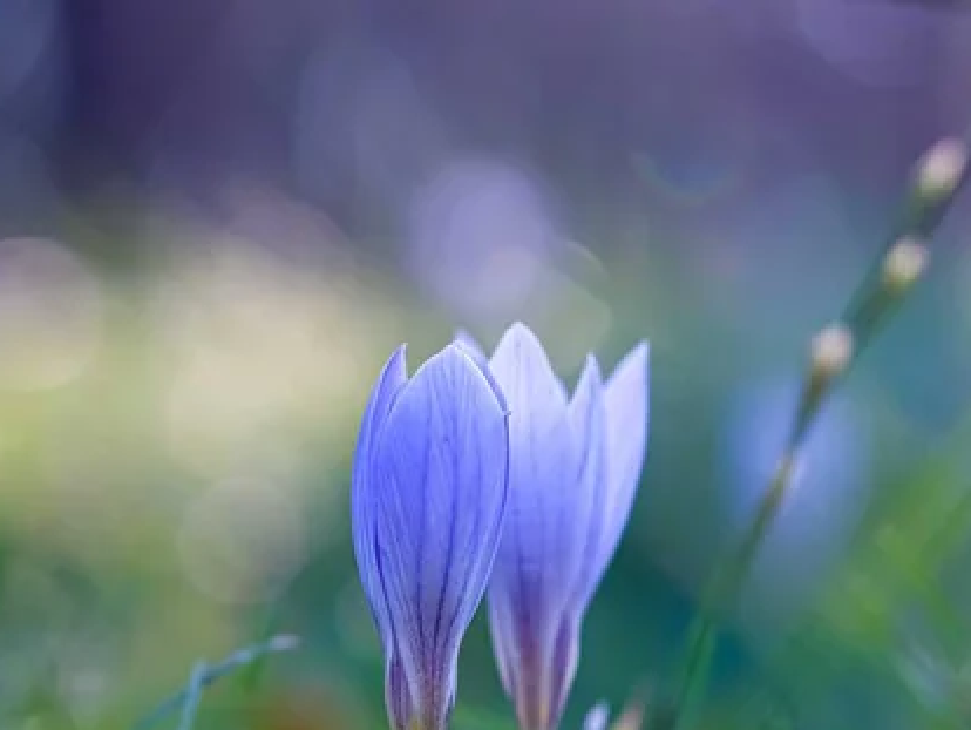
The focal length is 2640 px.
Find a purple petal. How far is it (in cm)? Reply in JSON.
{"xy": [533, 522], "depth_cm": 30.8}
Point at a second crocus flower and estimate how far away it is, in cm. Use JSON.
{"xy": [559, 541], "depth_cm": 30.9}
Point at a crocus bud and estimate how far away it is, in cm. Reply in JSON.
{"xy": [428, 529], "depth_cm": 28.4}
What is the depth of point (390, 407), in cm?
28.1
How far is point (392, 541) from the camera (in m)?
0.286
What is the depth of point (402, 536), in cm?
28.6
